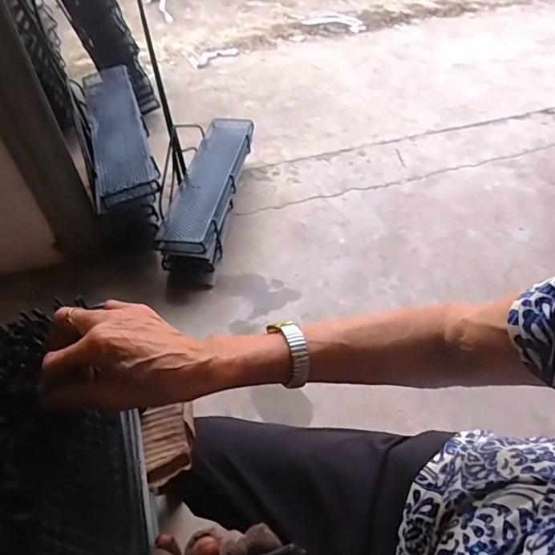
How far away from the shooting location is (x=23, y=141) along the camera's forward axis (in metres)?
1.080

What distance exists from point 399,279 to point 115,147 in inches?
35.45

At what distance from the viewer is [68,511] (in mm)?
358

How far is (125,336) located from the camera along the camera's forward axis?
350mm

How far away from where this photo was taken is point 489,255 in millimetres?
1458

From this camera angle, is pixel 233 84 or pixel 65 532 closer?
pixel 65 532

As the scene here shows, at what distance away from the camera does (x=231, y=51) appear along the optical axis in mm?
2640

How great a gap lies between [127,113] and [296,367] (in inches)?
49.77

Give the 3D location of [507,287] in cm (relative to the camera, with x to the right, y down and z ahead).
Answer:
(69.4, 3.0, 141.9)

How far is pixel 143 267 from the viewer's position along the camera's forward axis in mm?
1326

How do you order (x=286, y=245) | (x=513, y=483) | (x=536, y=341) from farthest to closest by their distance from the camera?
(x=286, y=245), (x=513, y=483), (x=536, y=341)

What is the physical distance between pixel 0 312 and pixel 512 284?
149.8cm

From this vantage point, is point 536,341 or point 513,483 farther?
point 513,483

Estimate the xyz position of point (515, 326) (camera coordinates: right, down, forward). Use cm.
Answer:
(16.1, 3.3, 31.9)

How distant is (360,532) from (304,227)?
1.129 metres

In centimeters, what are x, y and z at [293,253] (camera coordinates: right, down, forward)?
(4.8, -7.3, 144.9)

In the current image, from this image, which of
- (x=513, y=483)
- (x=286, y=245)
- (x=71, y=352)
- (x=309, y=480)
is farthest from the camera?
(x=286, y=245)

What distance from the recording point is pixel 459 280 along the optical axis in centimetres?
141.5

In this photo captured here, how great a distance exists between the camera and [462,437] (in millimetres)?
516

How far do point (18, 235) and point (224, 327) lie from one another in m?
0.633

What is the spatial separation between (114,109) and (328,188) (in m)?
0.755

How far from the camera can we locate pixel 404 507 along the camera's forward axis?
0.466 meters
